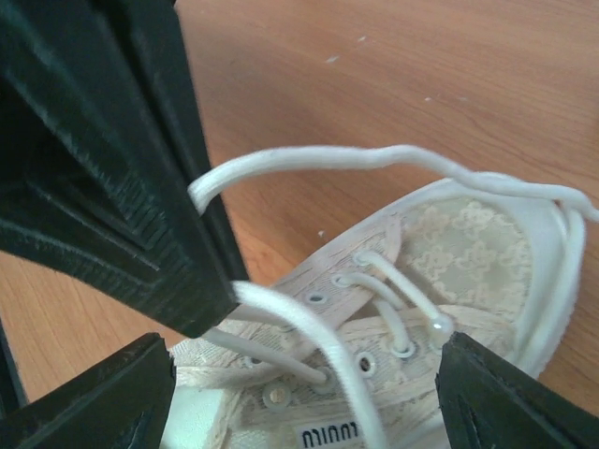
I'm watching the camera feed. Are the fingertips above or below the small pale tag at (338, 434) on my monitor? The fingertips appear above the small pale tag at (338, 434) in the image.
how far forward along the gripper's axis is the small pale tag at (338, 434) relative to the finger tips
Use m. 0.007 metres ahead.
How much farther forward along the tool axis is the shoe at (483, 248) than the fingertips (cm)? The shoe at (483, 248): 6.5 centimetres.
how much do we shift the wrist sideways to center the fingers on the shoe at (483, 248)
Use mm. Around 76 millimetres to the right.
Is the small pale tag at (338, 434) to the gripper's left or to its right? Right, that's it.
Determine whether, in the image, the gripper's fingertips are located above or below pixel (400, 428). The gripper's fingertips appear above pixel (400, 428) in the image.
